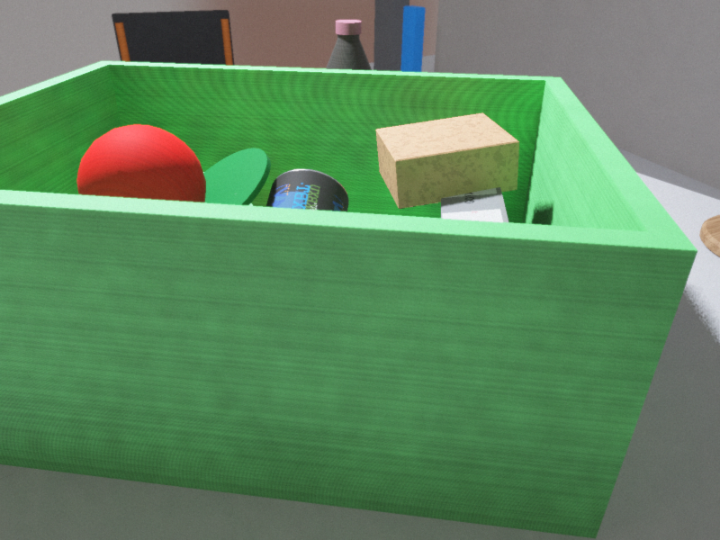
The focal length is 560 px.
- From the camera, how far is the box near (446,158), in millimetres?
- 380 millimetres.
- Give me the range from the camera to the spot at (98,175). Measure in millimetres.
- 307 millimetres.
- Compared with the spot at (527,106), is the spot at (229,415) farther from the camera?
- No.
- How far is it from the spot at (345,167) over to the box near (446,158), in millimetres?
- 152 millimetres.
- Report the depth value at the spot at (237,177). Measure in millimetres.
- 369 millimetres.
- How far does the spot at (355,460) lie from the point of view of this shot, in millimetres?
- 288 millimetres.
